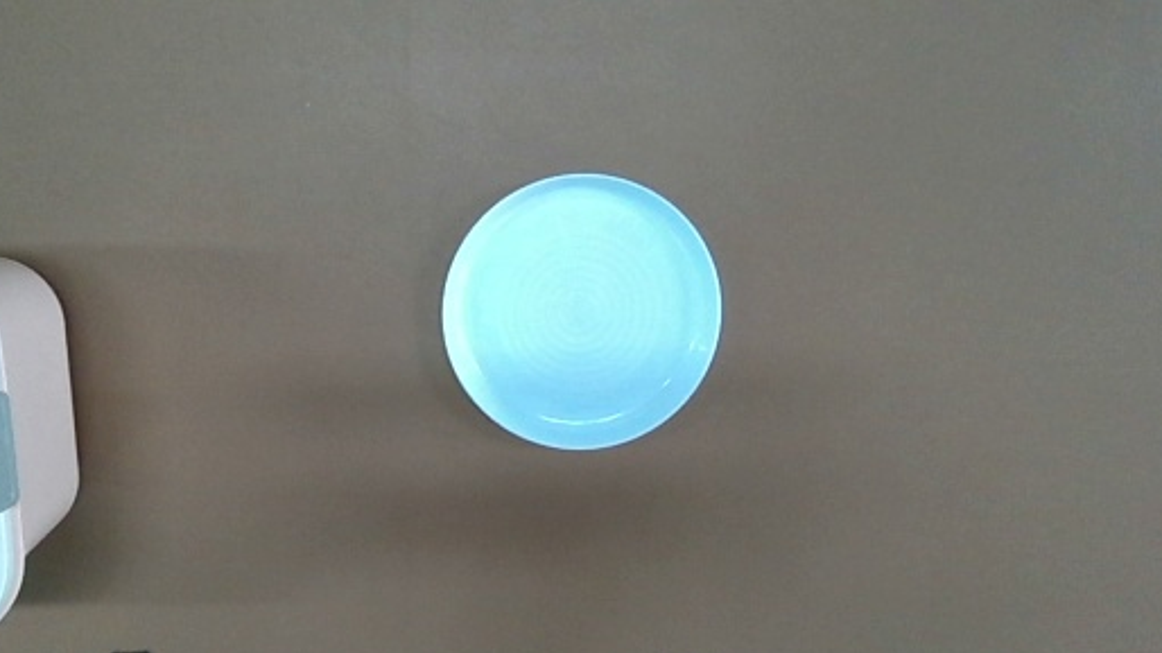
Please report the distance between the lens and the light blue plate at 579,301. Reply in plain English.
That's 59.0 cm.
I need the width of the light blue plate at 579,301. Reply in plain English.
That'd be about 18.3 cm.
